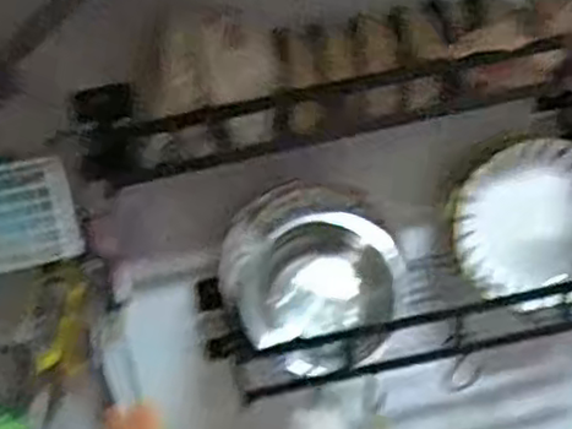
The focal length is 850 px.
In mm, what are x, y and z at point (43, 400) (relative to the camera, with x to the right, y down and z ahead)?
(-241, 185, 866)

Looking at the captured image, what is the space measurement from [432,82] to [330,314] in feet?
0.839

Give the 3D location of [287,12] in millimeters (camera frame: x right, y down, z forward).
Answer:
(1, -176, 734)

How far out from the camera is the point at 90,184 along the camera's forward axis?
846 mm

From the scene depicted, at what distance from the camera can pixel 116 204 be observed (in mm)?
847

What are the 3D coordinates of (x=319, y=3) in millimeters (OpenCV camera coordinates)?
(29, -186, 739)

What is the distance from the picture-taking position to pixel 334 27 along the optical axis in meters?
0.742

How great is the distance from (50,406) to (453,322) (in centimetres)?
40.9

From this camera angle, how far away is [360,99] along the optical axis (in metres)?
0.758

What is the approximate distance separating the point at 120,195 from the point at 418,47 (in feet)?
1.073

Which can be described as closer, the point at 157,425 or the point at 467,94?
the point at 467,94

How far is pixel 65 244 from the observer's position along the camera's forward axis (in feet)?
2.393

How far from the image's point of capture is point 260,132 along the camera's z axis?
743 millimetres

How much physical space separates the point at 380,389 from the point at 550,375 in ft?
1.014

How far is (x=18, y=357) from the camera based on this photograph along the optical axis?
901 millimetres

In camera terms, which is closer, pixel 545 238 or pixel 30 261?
pixel 30 261

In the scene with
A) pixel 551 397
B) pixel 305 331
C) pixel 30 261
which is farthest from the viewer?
pixel 551 397

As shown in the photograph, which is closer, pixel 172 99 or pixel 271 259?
pixel 172 99

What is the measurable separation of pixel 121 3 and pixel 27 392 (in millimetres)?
402

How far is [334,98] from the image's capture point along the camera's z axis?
75.3 centimetres

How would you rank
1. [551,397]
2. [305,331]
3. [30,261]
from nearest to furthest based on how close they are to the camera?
1. [30,261]
2. [305,331]
3. [551,397]

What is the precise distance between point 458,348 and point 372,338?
8.4 cm

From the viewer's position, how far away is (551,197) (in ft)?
2.863
